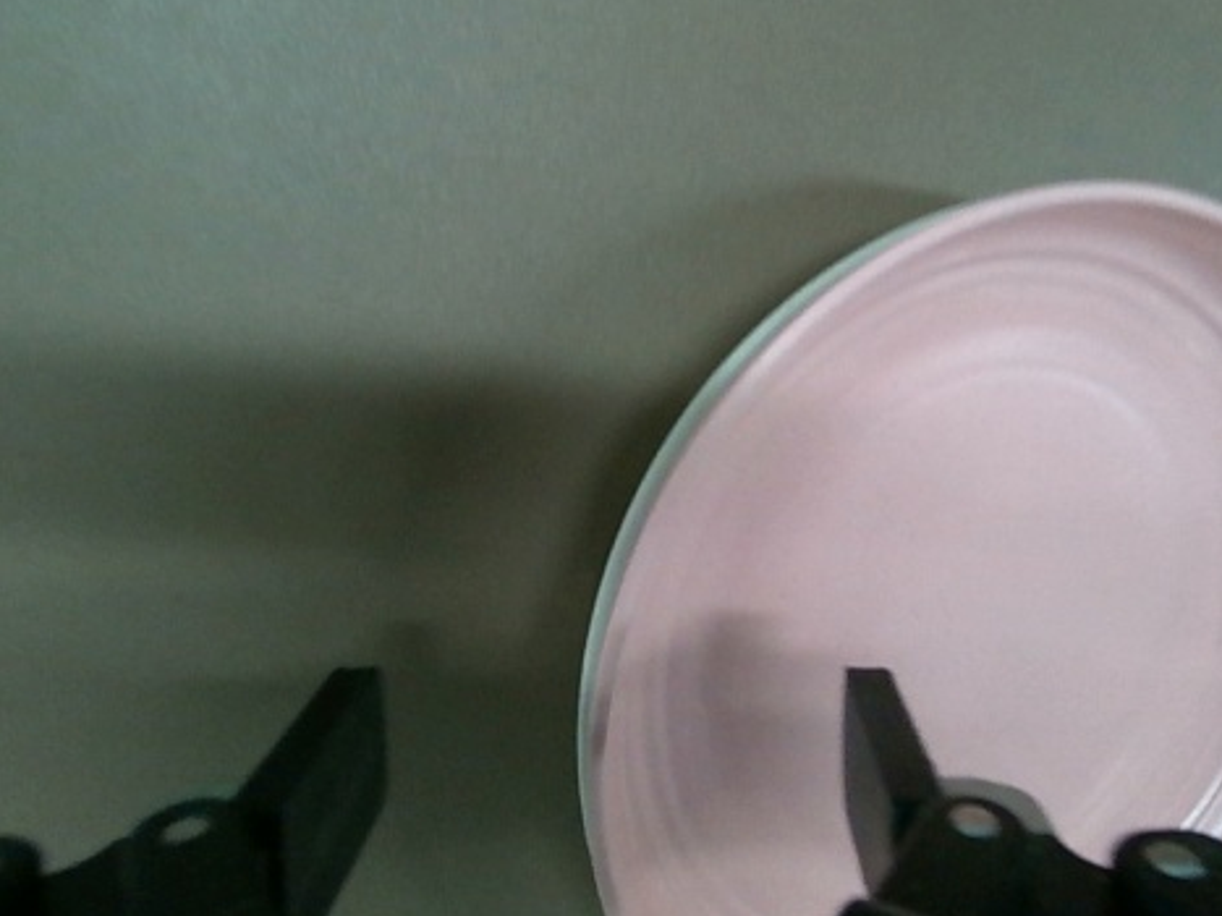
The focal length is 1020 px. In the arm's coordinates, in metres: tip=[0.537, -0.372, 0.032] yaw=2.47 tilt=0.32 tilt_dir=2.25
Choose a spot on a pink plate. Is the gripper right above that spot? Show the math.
Pink plate: pixel (1061, 459)
Where the gripper would land: (576, 639)
Offset right in the image ≈ 0.113 m
Offset up in the image ≈ 0.021 m
Image right, in the arm's axes = (cos(yaw), sin(yaw)) = (cos(2.47), sin(2.47)) = (-0.783, 0.622)
Image up, in the arm's axes = (-sin(yaw), cos(yaw)) = (-0.622, -0.783)
Move = offset right * image right + offset up * image up = 0.113 * (-0.783, 0.622) + 0.021 * (-0.622, -0.783) = (-0.102, 0.054) m
New position = tip + move = (0.537, -0.372) + (-0.102, 0.054) = (0.435, -0.318) m
Distance to move = sqrt((-0.102)^2 + 0.054^2) = 0.115 m
Lined up (within 0.02 m)? 0.115 >= 0.02, so no
